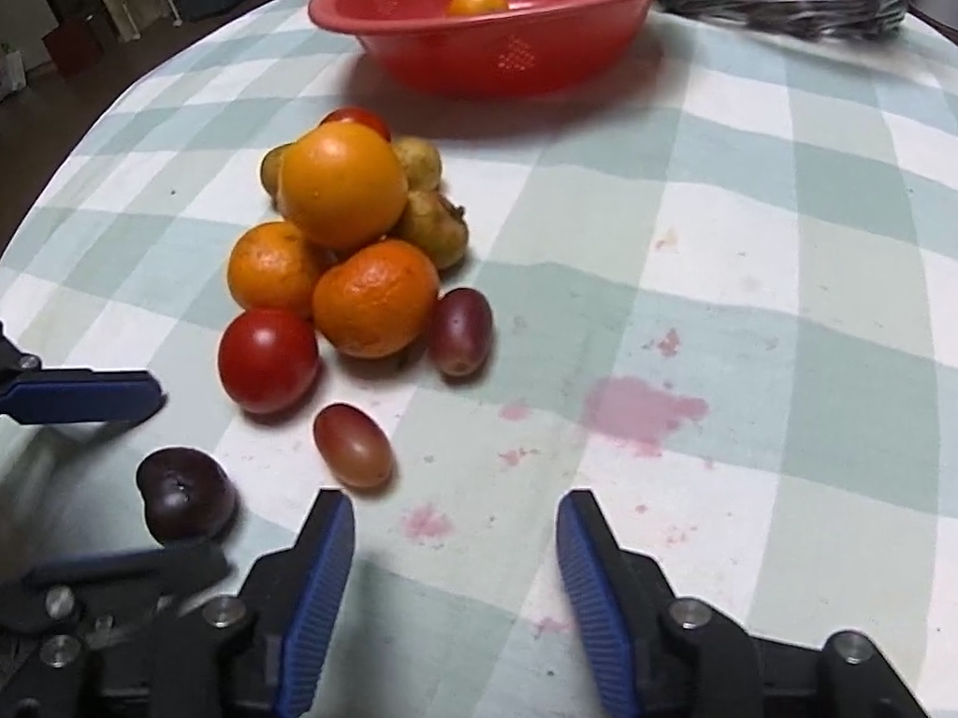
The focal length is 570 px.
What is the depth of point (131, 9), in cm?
217.0
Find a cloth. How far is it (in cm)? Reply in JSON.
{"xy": [815, 304], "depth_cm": 15.2}
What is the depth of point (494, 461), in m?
0.146
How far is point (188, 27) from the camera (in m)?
2.104
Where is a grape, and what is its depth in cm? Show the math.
Pixel: (353, 447)
Edges: (326, 406), (380, 486)
Apparent size = sqrt((380 - 326)^2 + (486 - 406)^2) = 97 px
Real size: about 2.5 cm
Distance from the camera = focal length * real size / apparent size = 570 * 2.5 / 97 = 14.7 cm
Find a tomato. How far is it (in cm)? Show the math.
Pixel: (269, 350)
Edges: (268, 309), (268, 414)
Apparent size = 414 - 309 = 105 px
Real size: about 3.0 cm
Distance from the camera = focal length * real size / apparent size = 570 * 3.0 / 105 = 16.3 cm
